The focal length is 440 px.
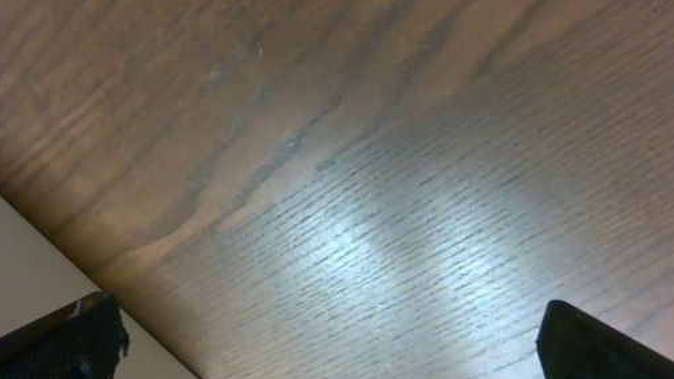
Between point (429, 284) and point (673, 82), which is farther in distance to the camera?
point (429, 284)

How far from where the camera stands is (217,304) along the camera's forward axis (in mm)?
251

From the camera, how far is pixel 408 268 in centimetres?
23.4

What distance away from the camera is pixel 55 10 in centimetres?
17.7

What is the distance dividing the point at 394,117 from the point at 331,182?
0.044 m

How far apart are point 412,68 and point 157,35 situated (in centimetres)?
11.0

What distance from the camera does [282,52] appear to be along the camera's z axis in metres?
0.183

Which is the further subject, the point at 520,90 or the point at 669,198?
the point at 669,198

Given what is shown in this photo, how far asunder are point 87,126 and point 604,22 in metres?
0.231

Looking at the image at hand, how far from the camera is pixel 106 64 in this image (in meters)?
0.188

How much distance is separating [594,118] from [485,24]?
0.216 feet

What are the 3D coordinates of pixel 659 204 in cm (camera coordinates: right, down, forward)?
(15.4, 0.7, 21.1)

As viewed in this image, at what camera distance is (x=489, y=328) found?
25.2cm

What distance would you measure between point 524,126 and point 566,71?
28 millimetres

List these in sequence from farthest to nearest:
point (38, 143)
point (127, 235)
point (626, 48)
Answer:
point (127, 235) → point (38, 143) → point (626, 48)

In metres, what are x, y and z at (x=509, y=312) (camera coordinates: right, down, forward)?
(0.096, 0.068, 0.245)

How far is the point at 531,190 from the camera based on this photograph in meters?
0.210

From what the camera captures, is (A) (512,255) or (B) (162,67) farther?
(A) (512,255)

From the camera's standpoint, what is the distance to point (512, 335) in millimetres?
253

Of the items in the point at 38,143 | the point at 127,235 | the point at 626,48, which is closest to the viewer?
the point at 626,48

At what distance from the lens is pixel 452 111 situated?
0.633 ft

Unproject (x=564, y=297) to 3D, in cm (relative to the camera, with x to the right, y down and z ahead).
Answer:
(12.3, 5.8, 23.9)

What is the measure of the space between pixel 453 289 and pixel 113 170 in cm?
18.8
